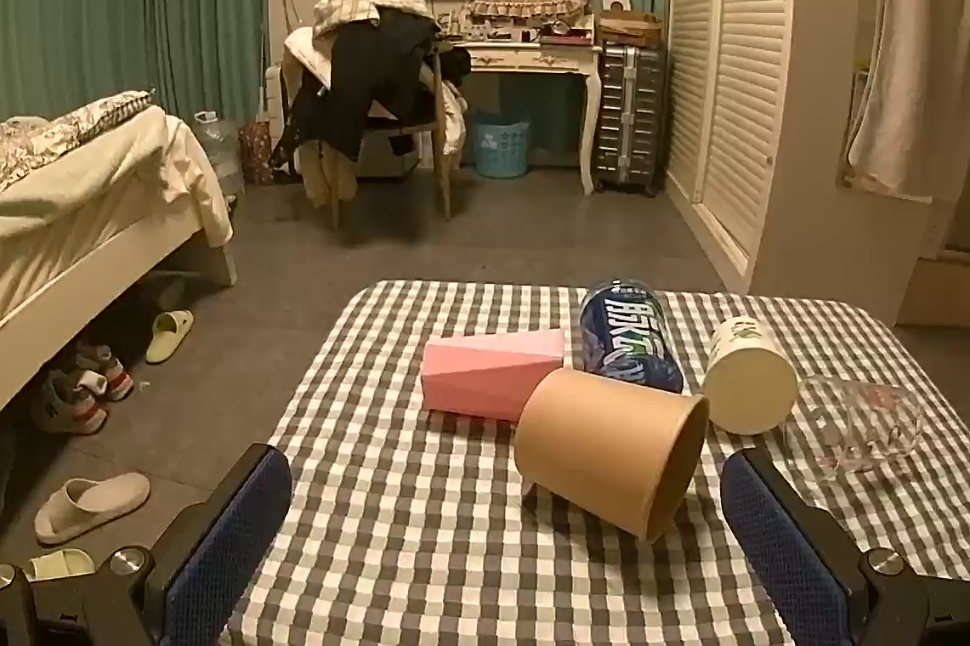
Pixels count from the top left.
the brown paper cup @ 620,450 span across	7.1 cm.
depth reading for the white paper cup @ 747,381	33.3 cm.
